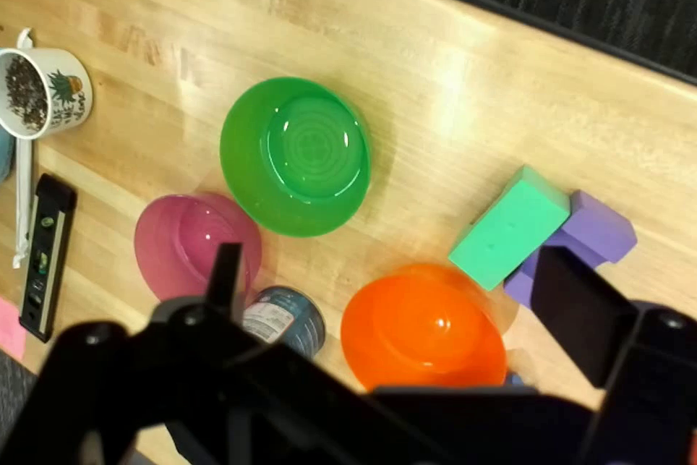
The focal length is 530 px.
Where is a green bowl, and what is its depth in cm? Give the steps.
Pixel: (293, 131)
Endpoints: (294, 78), (294, 236)
Size in the image = 236 - 78 = 158 px
Physical size ~ 11.9 cm
Depth = focal length * physical size / size in the image = 530 * 11.9 / 158 = 39.9 cm
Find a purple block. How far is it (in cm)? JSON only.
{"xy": [596, 225], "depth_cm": 31.2}
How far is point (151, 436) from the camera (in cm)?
63.7
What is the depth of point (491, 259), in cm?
34.8
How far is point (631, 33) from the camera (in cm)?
107.2
